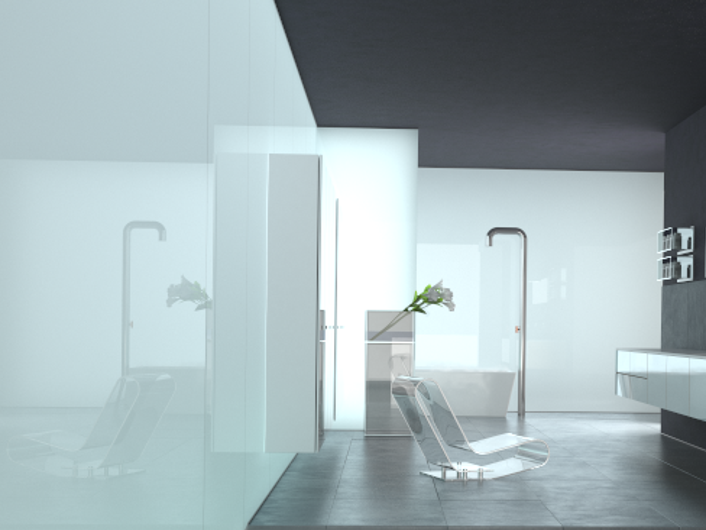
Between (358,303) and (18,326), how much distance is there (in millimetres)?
12924

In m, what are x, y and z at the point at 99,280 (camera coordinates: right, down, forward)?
(-0.78, 0.05, 4.04)

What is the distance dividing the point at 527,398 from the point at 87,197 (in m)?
16.4

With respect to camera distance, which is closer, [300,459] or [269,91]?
[269,91]

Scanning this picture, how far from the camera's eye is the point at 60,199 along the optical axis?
3564 millimetres

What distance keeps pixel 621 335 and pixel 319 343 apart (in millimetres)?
11136

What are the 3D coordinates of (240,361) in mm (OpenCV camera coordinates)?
(-685, 594, 7944)

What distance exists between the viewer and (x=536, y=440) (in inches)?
438

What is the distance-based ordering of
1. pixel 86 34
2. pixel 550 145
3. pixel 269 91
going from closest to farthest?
pixel 86 34
pixel 269 91
pixel 550 145

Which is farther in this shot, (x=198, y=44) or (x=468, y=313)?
(x=468, y=313)

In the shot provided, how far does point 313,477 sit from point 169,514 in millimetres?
5738

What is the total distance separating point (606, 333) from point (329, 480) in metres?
9.90

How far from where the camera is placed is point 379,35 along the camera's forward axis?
1111cm

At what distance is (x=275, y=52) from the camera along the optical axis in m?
10.2

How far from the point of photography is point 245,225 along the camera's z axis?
814 centimetres

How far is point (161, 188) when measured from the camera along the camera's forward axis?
5133 mm

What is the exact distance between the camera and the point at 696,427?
552 inches

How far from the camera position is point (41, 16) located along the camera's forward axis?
3380mm

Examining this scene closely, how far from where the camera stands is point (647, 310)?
64.9 feet

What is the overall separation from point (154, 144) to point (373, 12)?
5627 mm

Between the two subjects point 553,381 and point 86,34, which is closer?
point 86,34

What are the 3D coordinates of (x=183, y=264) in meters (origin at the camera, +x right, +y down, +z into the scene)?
(-0.74, 0.00, 5.68)

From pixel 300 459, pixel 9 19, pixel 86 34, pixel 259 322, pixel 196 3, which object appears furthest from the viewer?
pixel 300 459
